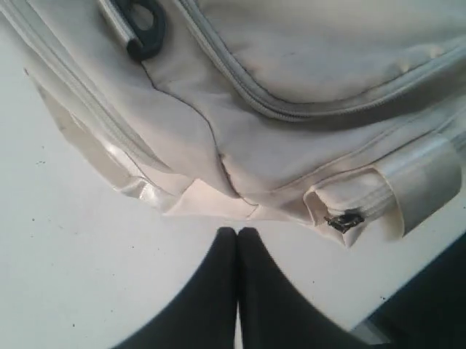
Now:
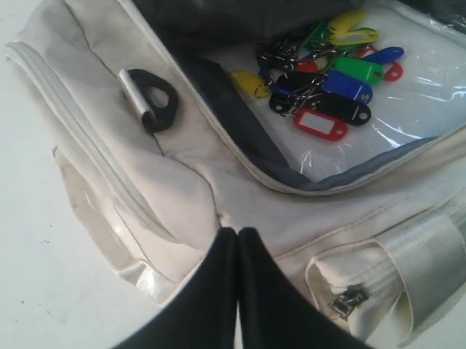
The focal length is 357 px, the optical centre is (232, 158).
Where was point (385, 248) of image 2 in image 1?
[383, 175]
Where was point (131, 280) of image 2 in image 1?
[133, 195]
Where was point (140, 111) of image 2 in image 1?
[124, 39]
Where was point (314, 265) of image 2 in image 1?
[313, 192]
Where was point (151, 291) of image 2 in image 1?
[154, 203]
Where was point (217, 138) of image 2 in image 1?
[210, 62]
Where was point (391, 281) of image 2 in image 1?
[386, 205]
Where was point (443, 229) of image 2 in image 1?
[441, 153]
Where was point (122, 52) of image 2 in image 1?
out of view
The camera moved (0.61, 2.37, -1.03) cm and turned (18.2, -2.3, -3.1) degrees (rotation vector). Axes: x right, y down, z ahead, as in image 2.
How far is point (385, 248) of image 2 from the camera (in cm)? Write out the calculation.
Match in image 1: (383, 175)
Lens distortion: small
Without the rotation = (383, 175) rotated by (-18.2, 2.3, 3.1) degrees = (408, 306)
Shift in y = 306 - 248 = 58 px
Pixels from centre = 306 - 158 = 148 px
Depth = (focal length * move down - pixels from centre * move ahead) / shift = (357 * 2.37 - 148 * (-1.03)) / 58 = (846.09 - (-152.44)) / 58 = 998.53 / 58 = 17.2 cm
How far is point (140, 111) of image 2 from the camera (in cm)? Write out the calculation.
Match in image 1: (124, 39)
Lens distortion: small
Without the rotation = (124, 39) rotated by (-18.2, 2.3, 3.1) degrees = (148, 152)
Shift in y = 152 - 111 = 41 px
Pixels from centre = 152 - 158 = -6 px
Depth = (focal length * move down - pixels from centre * move ahead) / shift = (357 * 2.37 - (-6) * (-1.03)) / 41 = (846.09 - 6.18) / 41 = 839.91 / 41 = 20.5 cm
